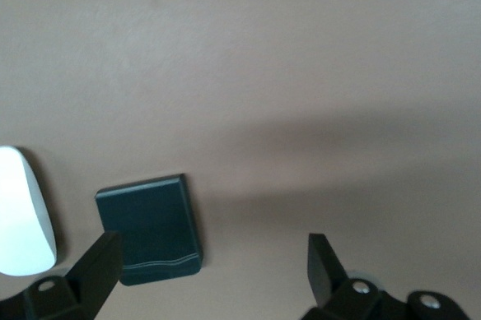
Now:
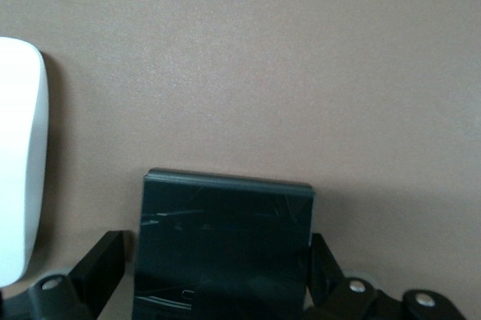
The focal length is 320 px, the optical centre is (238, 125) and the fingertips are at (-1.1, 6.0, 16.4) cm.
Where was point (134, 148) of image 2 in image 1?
[91, 179]
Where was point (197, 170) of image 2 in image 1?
[135, 180]
